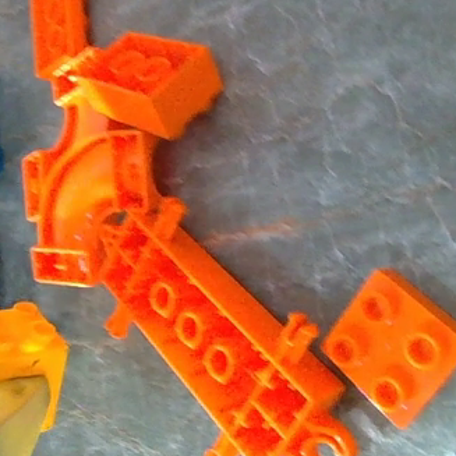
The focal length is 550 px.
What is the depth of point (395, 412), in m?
0.148
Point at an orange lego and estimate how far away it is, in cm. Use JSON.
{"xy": [393, 343], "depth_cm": 15.0}
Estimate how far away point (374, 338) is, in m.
0.153
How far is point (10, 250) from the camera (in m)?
0.308
